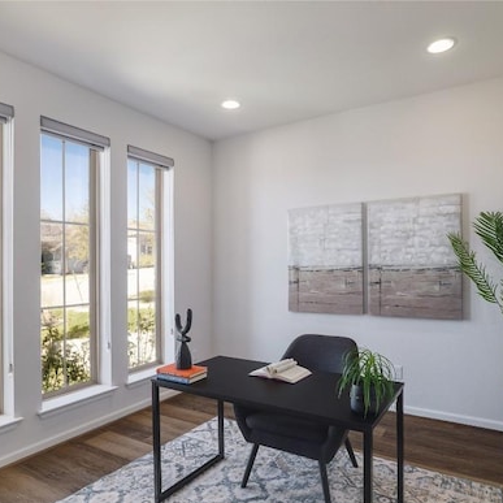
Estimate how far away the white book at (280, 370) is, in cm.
216.2
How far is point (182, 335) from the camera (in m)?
2.15
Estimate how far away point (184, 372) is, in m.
2.12
